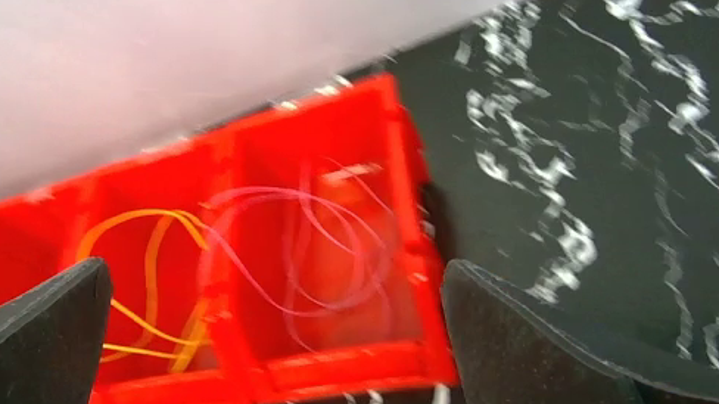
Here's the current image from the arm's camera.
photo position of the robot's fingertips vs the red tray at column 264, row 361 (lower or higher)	higher
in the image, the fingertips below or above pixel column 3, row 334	above
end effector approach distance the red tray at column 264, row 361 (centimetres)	6.4
